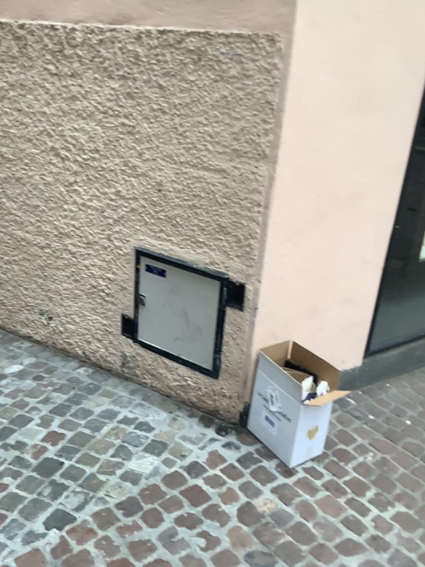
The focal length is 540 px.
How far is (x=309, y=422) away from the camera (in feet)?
7.31

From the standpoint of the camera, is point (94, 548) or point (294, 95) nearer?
point (94, 548)

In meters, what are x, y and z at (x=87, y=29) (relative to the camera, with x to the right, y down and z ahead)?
(-0.56, -1.13, 2.40)

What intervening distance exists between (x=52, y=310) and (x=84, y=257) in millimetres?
479

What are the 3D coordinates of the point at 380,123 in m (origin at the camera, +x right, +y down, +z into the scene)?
(0.70, -0.66, 2.25)

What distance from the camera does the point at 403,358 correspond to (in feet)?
11.1

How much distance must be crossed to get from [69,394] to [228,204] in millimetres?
1317

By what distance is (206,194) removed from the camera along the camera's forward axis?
2297 mm

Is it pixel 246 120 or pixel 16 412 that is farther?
pixel 16 412

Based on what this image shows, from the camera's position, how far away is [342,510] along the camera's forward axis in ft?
7.03

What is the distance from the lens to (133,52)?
2.29m

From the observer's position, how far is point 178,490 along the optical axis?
213cm

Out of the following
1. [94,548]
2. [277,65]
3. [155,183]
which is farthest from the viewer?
[155,183]

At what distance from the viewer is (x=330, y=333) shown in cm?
259

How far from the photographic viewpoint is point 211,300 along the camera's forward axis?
245 cm

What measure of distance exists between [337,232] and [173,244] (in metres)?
0.74

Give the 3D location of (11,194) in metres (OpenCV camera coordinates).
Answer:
(-1.13, -0.50, 2.99)

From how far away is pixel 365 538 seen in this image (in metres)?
2.02

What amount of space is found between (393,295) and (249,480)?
127 cm

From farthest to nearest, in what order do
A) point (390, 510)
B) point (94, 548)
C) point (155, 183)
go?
point (155, 183) → point (390, 510) → point (94, 548)

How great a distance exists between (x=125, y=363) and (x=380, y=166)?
1617mm

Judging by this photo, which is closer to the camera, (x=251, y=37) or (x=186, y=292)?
(x=251, y=37)

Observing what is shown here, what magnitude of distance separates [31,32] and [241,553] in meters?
2.49
